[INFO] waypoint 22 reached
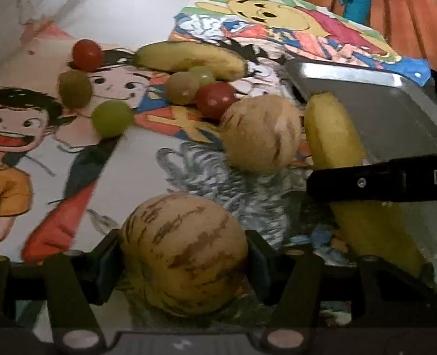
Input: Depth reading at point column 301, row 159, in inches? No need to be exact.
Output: 10 inches.
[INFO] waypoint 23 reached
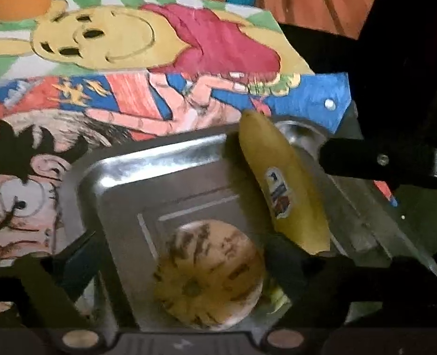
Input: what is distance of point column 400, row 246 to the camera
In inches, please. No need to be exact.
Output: 8 inches.
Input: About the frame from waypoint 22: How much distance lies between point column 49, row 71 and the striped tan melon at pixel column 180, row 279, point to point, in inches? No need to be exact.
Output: 10 inches.
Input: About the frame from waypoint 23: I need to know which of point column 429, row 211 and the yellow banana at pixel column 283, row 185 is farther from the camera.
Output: Point column 429, row 211.
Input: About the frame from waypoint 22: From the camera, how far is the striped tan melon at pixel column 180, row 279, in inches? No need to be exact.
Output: 5 inches.
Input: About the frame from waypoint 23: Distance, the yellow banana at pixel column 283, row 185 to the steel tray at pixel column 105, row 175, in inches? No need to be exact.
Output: 4 inches.
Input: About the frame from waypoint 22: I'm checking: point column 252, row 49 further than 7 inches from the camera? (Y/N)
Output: Y.
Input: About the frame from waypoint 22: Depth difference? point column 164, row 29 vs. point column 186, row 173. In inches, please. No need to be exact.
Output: 7 inches.
